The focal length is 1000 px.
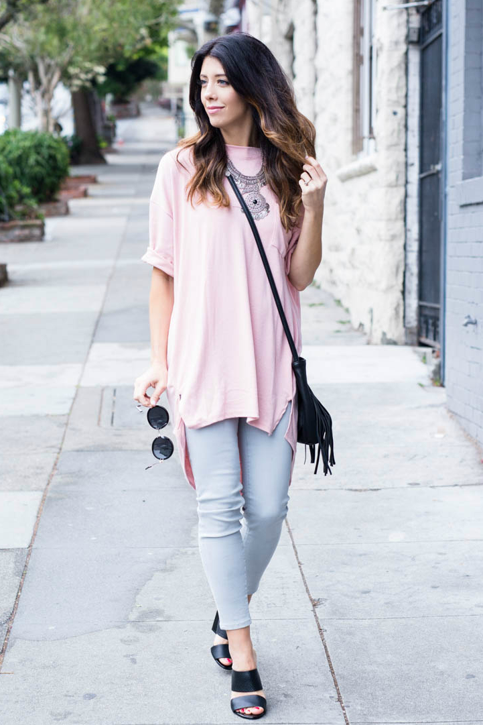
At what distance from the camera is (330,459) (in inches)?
124

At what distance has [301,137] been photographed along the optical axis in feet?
9.69

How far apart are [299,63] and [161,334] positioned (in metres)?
11.5

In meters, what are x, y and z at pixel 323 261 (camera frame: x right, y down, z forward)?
(0.97, -1.20, 11.84)

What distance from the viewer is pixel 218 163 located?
291 cm

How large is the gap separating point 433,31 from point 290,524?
182 inches

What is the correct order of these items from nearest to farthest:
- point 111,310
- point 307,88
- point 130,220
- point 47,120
1. point 111,310
2. point 307,88
3. point 130,220
4. point 47,120

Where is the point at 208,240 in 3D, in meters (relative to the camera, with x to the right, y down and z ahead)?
(-0.10, -0.35, 2.85)

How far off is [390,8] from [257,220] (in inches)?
220

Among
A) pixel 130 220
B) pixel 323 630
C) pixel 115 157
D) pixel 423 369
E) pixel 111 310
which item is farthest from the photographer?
pixel 115 157

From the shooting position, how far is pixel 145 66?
4334 centimetres

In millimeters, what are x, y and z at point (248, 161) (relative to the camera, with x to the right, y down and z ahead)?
(22, -595, 2964)

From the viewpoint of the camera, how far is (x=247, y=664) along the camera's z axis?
9.54 feet

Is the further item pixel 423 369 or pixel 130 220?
pixel 130 220

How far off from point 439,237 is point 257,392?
5.25m

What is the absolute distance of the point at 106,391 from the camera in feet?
23.4

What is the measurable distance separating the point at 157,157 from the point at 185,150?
123 ft

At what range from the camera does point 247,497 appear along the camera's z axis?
2.93 metres

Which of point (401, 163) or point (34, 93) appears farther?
point (34, 93)

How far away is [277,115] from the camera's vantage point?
2895 mm

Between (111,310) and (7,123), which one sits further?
(7,123)

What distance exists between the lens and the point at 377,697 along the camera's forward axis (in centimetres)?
298

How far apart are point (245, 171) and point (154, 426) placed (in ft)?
2.67
